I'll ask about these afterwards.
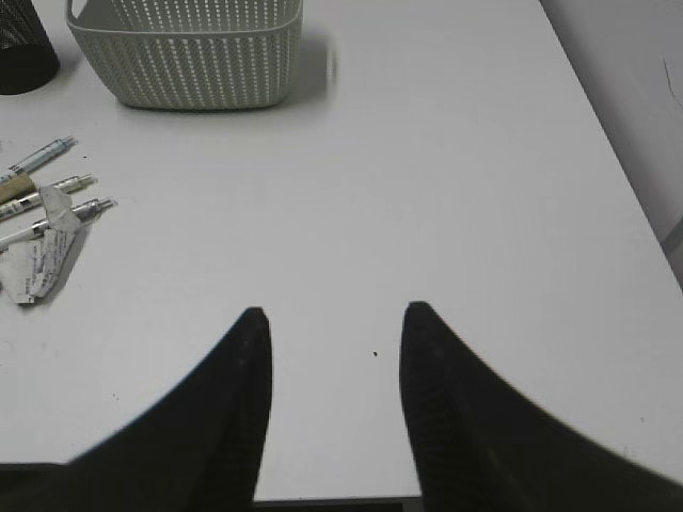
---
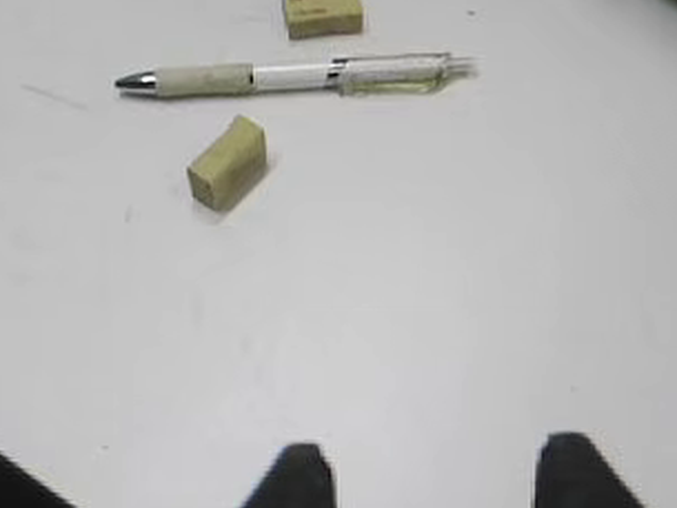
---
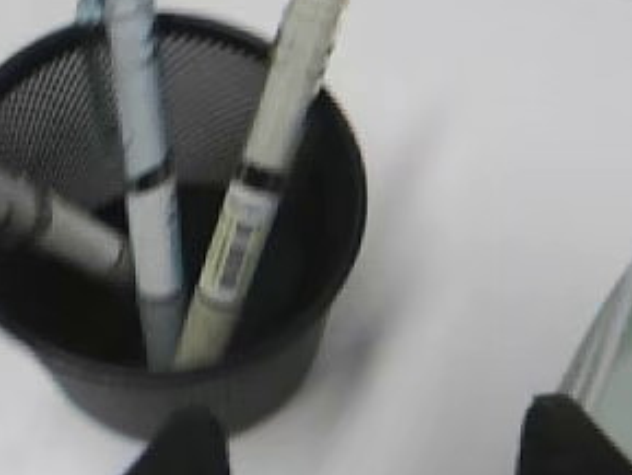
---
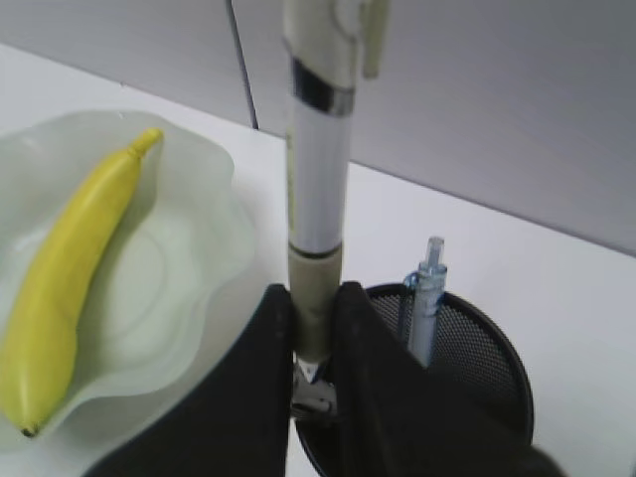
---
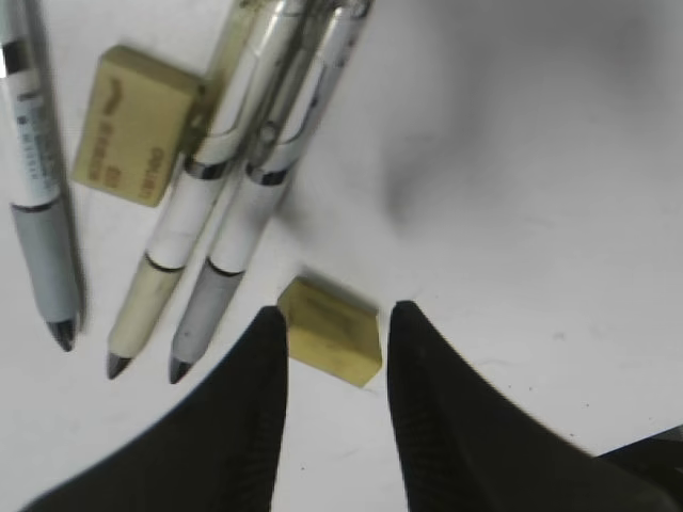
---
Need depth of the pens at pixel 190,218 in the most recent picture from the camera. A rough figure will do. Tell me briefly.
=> I'd estimate 138 mm.
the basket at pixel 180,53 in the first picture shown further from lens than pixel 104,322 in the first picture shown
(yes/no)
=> yes
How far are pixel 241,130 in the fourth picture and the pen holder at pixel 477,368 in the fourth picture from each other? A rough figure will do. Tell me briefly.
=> Estimated: 274 mm.
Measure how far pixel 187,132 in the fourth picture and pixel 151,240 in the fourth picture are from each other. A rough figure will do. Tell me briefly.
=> The distance is about 80 mm.
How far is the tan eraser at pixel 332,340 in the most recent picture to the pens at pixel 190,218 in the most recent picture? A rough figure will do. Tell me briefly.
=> That's roughly 52 mm.
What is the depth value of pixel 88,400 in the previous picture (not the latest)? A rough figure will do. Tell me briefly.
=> Estimated at 268 mm.
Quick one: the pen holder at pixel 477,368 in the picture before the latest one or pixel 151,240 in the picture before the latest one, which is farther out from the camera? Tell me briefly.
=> Pixel 151,240 in the picture before the latest one sits farther back.
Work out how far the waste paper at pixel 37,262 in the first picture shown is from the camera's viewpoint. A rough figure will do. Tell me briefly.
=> The depth is 396 mm.
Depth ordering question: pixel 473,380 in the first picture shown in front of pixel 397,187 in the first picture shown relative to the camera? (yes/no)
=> yes
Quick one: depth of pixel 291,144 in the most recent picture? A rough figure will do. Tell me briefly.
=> About 127 mm.
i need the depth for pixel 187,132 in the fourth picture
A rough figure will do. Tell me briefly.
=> Depth: 316 mm.
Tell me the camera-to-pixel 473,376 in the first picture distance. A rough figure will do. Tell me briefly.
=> 87 mm, roughly.
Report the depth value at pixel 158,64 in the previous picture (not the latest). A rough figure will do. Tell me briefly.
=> Its depth is about 396 mm.
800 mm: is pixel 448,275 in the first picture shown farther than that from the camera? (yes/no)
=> no
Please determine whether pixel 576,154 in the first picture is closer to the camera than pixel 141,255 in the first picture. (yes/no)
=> no
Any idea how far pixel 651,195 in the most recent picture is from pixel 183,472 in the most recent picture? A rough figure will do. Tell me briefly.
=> The distance is about 144 mm.
